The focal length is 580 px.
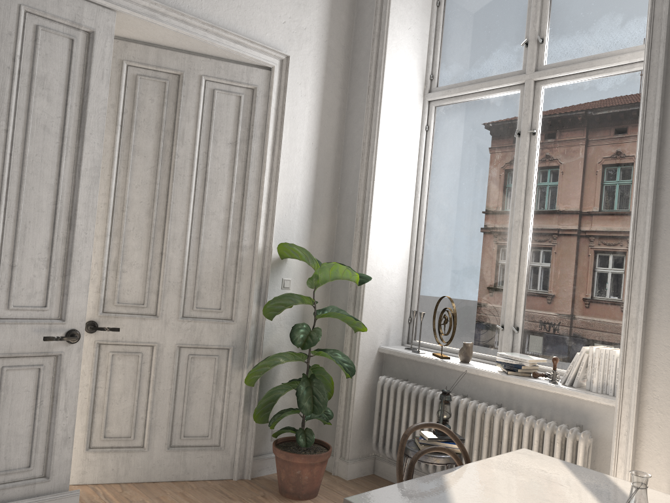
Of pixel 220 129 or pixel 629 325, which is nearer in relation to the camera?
pixel 629 325

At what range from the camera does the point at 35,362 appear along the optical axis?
3.09m

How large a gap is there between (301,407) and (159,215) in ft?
5.04

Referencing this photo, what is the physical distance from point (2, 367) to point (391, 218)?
266 cm

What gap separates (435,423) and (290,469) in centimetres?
166

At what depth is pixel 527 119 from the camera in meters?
3.84

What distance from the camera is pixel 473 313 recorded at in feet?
13.4

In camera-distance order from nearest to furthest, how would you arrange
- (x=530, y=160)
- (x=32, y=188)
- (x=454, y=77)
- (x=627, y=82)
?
(x=32, y=188), (x=627, y=82), (x=530, y=160), (x=454, y=77)

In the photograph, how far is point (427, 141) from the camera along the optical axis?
448 cm

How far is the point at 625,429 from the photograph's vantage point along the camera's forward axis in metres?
2.80

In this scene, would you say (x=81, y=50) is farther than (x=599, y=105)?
No

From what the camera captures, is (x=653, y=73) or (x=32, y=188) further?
(x=32, y=188)

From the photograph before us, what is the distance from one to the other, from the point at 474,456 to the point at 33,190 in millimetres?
2915

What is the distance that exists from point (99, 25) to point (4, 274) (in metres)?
1.44

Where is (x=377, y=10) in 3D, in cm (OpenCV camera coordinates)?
(31, -181, 426)

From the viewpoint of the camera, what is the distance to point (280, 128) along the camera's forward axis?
4.01m

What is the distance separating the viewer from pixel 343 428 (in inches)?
165

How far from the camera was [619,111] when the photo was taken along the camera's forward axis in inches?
136

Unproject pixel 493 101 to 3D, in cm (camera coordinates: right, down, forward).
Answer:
(112, -109, 410)

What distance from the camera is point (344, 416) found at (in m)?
4.20

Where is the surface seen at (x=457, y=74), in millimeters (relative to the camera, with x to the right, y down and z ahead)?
(919, -1363, 4345)

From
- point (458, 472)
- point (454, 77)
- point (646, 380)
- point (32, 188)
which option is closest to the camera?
point (458, 472)

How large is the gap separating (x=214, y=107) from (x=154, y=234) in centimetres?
93
